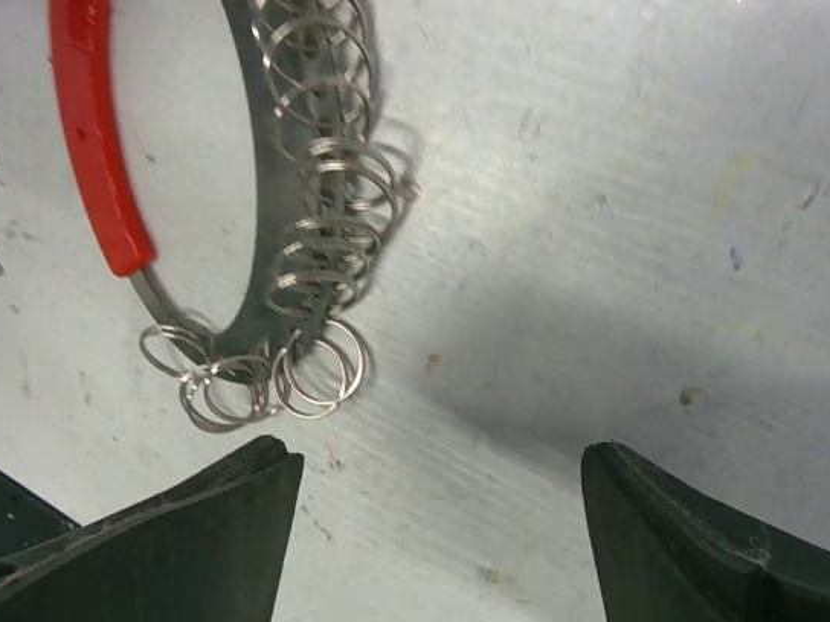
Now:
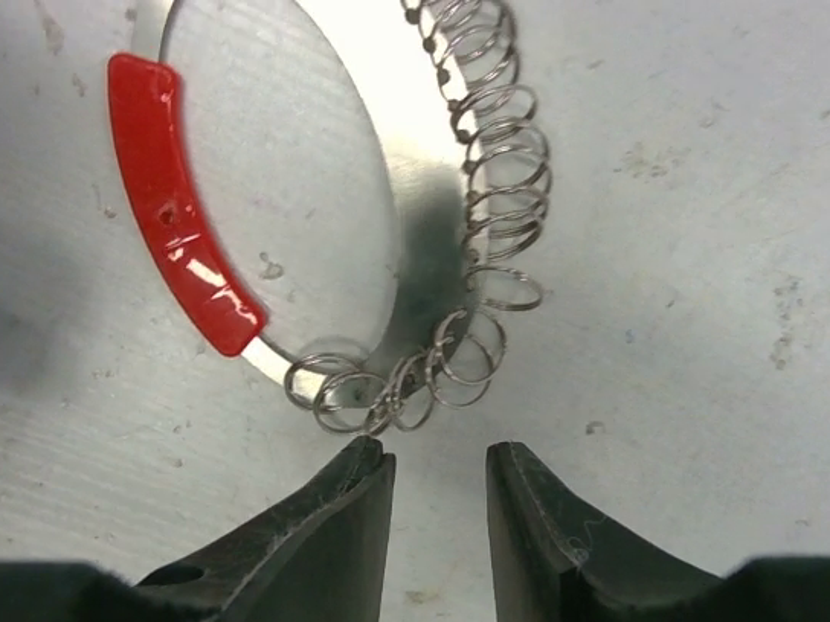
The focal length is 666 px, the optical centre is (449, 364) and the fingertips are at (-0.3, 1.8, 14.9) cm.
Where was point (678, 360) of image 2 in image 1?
out of view
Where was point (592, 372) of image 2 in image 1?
[680, 316]
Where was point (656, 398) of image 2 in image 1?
[794, 357]
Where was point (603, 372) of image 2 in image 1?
[698, 317]
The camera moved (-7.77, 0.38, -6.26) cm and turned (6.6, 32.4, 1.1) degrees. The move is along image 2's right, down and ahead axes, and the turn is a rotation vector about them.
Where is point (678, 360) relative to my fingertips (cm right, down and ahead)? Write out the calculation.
Same point in image 1: out of view, so can't triangulate
Depth by eye: about 20.7 cm
Right of the camera = (x - centre x) * depth / focal length = (678 - 449) * 20.7 / 666 = 7.1 cm
Down from the camera = (y - centre y) * depth / focal length = (360 - 364) * 20.7 / 666 = -0.1 cm
Offset = (right, down, depth) - fingertips = (7.1, -0.1, 20.7) - (-0.3, 1.8, 14.9) = (7.4, -1.9, 5.8) cm
Between the fingers? no
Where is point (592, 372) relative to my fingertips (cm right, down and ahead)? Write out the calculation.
Same point in image 1: (680, 316)
Lens distortion: small
Corrected for the turn = (680, 316) rotated by (-6.6, -32.4, -1.1) degrees = (291, 395)
Shift in x = 291 - 592 = -301 px
Pixels from centre = 291 - 449 = -158 px
Depth = (focal length * move right - pixels from centre * move ahead) / shift = (666 * (-7.77) - (-158) * (-6.26)) / (-301) = (-5174.82 - 989.08) / (-301) = -6163.9 / (-301) = 20.5 cm
Right of the camera = (x - centre x) * depth / focal length = (592 - 449) * 20.5 / 666 = 4.4 cm
Down from the camera = (y - centre y) * depth / focal length = (372 - 364) * 20.5 / 666 = 0.2 cm
Offset = (right, down, depth) - fingertips = (4.4, 0.2, 20.5) - (-0.3, 1.8, 14.9) = (4.7, -1.6, 5.6) cm
Between the fingers? no
